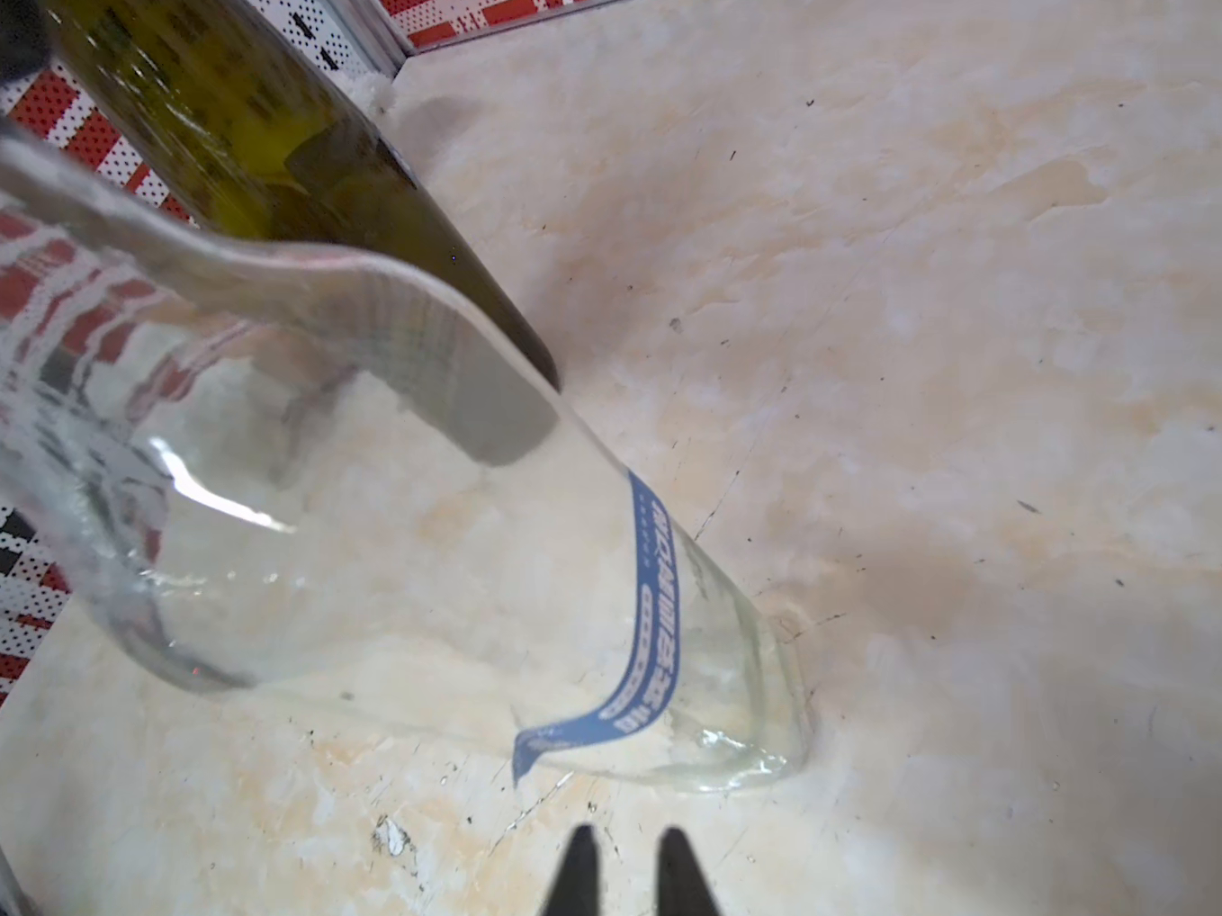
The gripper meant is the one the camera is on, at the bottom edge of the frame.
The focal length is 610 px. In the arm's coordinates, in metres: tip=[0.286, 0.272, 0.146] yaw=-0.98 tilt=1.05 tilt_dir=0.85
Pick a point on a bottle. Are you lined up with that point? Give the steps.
Bottle: at (256, 139)
Where the gripper would land if lowered straight down: (783, 887)
Offset right in the image ≈ -0.112 m
Offset up in the image ≈ 0.198 m
Image right, in the arm's axes = (cos(yaw), sin(yaw)) = (cos(-0.98), sin(-0.98)) = (0.557, -0.830)
Image up, in the arm's axes = (-sin(yaw), cos(yaw)) = (0.830, 0.557)
Move = offset right * image right + offset up * image up = -0.112 * (0.557, -0.830) + 0.198 * (0.830, 0.557) = (0.102, 0.203) m
Target = tip + move = (0.286, 0.272) + (0.102, 0.203) = (0.388, 0.475) m
Length of the move = sqrt(0.102^2 + 0.203^2) = 0.227 m
Lined up (within 0.02 m)? 0.227 >= 0.02, so no
